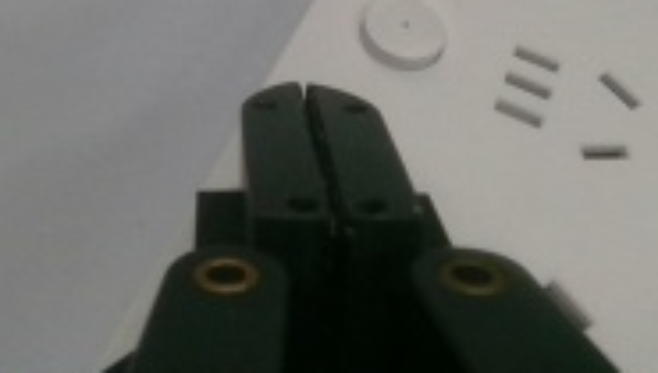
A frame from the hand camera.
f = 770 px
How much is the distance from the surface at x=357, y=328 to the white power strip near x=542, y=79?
6.9 cm
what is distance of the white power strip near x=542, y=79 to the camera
13.3 cm
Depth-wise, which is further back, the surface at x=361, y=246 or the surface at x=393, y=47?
the surface at x=393, y=47
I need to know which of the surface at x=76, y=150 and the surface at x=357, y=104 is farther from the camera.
the surface at x=76, y=150
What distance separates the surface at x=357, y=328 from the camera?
8.1 cm
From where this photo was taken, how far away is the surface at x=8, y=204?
13.6 cm
